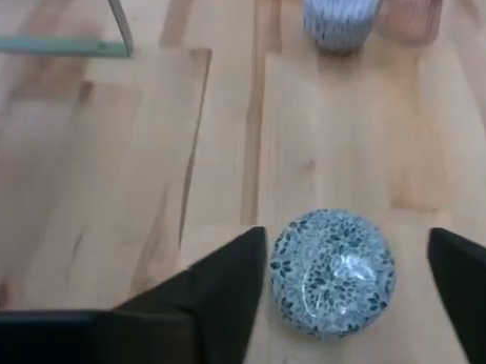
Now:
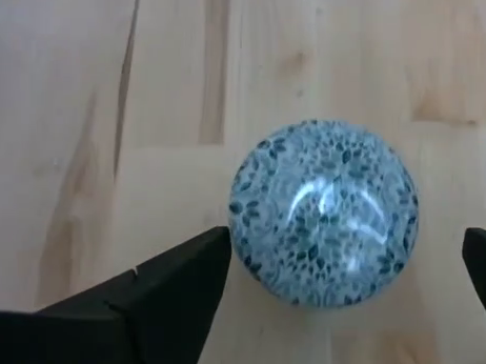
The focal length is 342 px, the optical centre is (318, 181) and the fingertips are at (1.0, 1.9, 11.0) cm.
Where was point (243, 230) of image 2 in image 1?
[281, 280]
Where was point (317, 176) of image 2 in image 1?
[328, 245]
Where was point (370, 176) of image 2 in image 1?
[362, 245]
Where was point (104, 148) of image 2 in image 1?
[172, 226]
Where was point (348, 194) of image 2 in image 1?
[348, 257]
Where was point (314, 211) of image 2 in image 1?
[326, 268]
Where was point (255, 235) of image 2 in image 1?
[288, 282]
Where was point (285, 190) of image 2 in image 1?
[308, 254]
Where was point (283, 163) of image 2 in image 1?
[306, 236]
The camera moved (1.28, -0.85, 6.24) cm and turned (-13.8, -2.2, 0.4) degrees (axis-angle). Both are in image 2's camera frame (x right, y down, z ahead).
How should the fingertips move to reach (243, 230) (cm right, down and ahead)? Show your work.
Same point in image 1: (281, 280)
Lens distortion: small
Corrected for the turn = (281, 280) rotated by (13.8, 2.2, -0.4) degrees = (296, 195)
Disparity in x = 296 - 243 = 53 px
Pixels from centre = 296 - 318 = -22 px
Depth = (focal length * move right - pixels from centre * move ahead) / disparity = (342 * 1.28 - (-22) * 6.24) / 53 = (437.76 - (-137.28)) / 53 = 575.04 / 53 = 10.8 cm
Right of the camera = (x - centre x) * depth / focal length = (243 - 318) * 10.8 / 342 = -2.4 cm
Down from the camera = (y - centre y) * depth / focal length = (230 - 181) * 10.8 / 342 = 1.5 cm
Offset = (right, down, depth) - fingertips = (-2.4, 1.5, 10.8) - (1.0, 1.9, 11.0) = (-3.4, -0.4, -0.2) cm
Between the fingers? maybe
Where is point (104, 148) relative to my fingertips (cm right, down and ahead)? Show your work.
Same point in image 1: (172, 226)
Lens distortion: small
Corrected for the turn = (172, 226) rotated by (13.8, 2.2, -0.4) degrees = (188, 144)
Disparity in x = 188 - 104 = 84 px
Pixels from centre = 188 - 318 = -130 px
Depth = (focal length * move right - pixels from centre * move ahead) / disparity = (342 * 1.28 - (-130) * 6.24) / 84 = (437.76 - (-811.2)) / 84 = 1248.96 / 84 = 14.9 cm
Right of the camera = (x - centre x) * depth / focal length = (104 - 318) * 14.9 / 342 = -9.3 cm
Down from the camera = (y - centre y) * depth / focal length = (148 - 181) * 14.9 / 342 = -1.4 cm
Offset = (right, down, depth) - fingertips = (-9.3, -1.4, 14.9) - (1.0, 1.9, 11.0) = (-10.3, -3.3, 3.9) cm
Between the fingers? no
